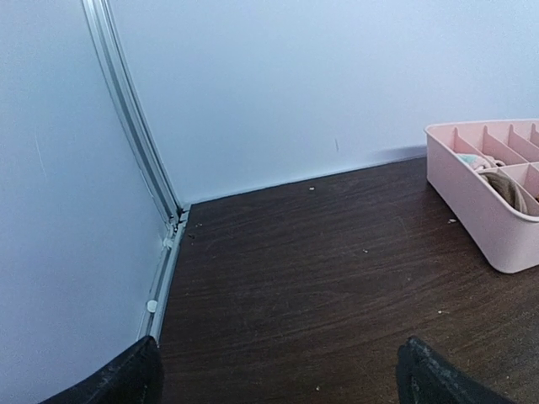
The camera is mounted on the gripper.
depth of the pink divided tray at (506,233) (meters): 0.203
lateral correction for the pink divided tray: right
